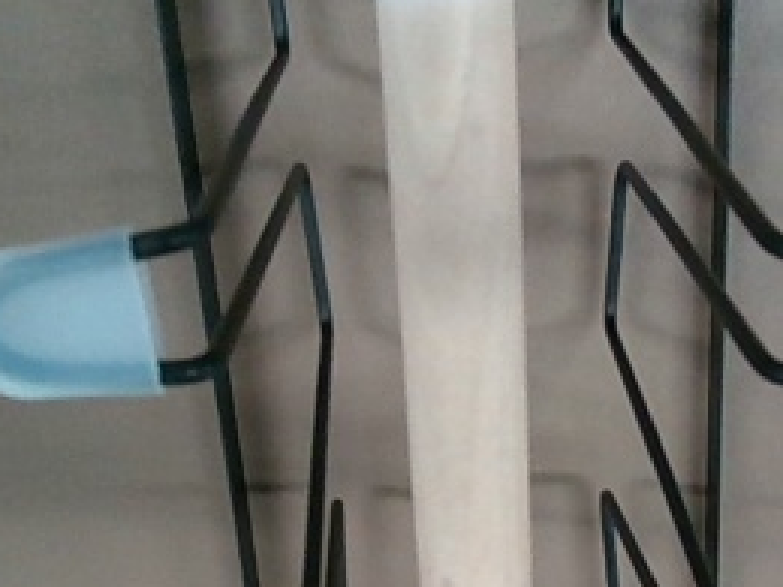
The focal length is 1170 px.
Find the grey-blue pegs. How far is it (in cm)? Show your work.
Position in the image: (55, 320)
Opposite edges: (38, 245), (62, 400)
Apparent span = √((62 - 38)² + (400 - 245)²) = 157 px
True span ≈ 1.9 cm
Depth = focal length × true span / apparent span = 1170 × 1.9 / 157 = 14.2 cm
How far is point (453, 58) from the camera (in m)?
0.110
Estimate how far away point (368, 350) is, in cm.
30.0
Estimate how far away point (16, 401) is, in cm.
29.8
